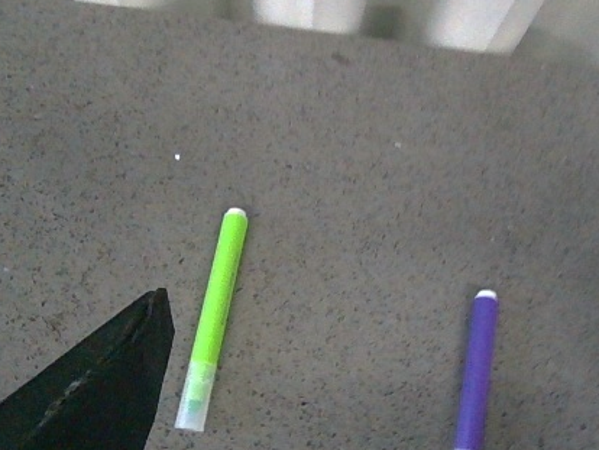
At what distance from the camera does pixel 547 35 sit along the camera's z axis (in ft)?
1.60

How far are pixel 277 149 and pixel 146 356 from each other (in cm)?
33.2

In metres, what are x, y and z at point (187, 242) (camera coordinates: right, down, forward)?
(-0.071, 0.011, 0.379)

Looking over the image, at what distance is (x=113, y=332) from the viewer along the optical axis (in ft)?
0.29

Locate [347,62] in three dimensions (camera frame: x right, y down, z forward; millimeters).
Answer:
(39, -131, 458)

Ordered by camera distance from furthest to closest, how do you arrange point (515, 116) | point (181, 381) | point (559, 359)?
point (515, 116), point (559, 359), point (181, 381)

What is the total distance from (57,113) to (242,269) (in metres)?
0.18

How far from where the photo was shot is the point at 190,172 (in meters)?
0.40

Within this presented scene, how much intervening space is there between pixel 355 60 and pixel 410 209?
5.47 inches

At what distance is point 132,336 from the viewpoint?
8.7 cm

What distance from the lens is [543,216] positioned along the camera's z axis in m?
0.41

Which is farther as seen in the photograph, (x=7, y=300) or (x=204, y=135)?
(x=204, y=135)

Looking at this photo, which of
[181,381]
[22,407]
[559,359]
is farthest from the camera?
[559,359]

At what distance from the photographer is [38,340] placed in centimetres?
34.5

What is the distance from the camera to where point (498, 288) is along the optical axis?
0.38 meters

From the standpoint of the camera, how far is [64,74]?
42.9 cm

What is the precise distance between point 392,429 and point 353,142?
19.9 cm

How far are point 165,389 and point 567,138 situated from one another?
0.35m

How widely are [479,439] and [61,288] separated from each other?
0.26m

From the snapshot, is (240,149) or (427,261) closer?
(427,261)

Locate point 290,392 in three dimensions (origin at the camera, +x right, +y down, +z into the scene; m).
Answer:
(-0.005, 0.097, 0.342)

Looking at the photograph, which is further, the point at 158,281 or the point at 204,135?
the point at 204,135

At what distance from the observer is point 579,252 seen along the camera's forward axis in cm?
39.8
